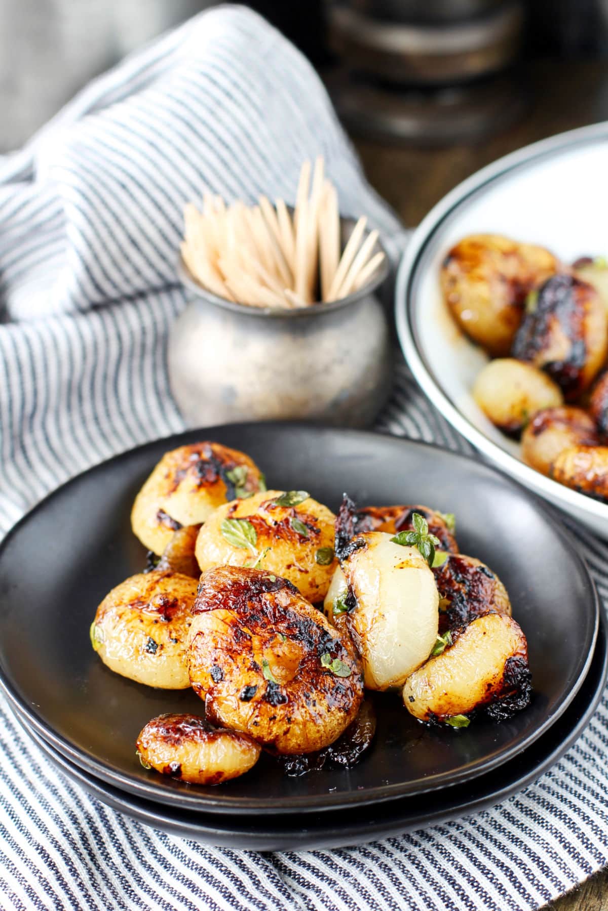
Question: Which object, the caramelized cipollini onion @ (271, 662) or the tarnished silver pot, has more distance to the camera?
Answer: tarnished silver pot

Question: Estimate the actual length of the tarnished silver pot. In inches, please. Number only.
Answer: 2.5

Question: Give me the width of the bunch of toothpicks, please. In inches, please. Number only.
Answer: 2.3

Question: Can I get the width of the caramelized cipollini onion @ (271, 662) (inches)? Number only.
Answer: 1.8

